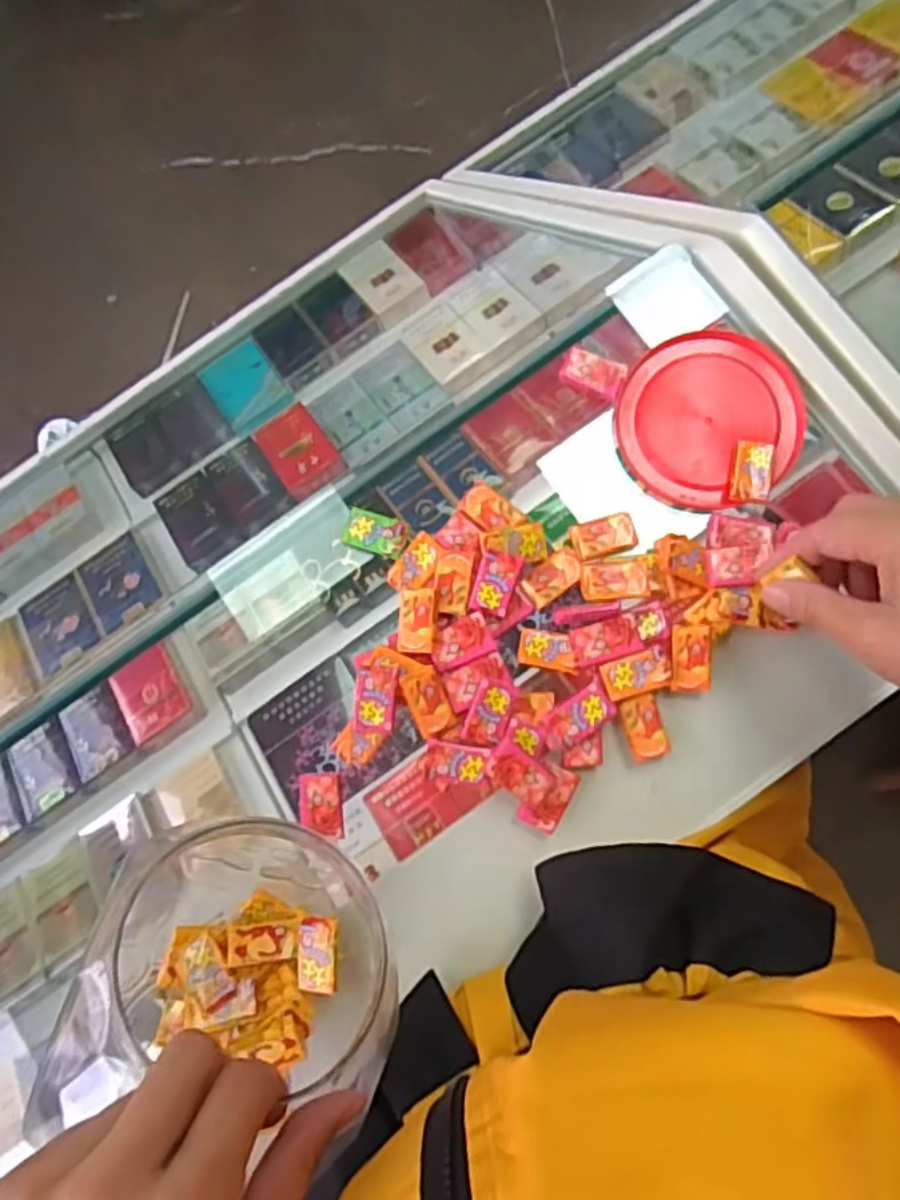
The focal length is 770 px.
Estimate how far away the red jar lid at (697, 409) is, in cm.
44.3
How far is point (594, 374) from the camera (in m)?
0.441
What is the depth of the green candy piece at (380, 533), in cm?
43.9
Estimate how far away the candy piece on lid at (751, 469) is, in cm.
42.7
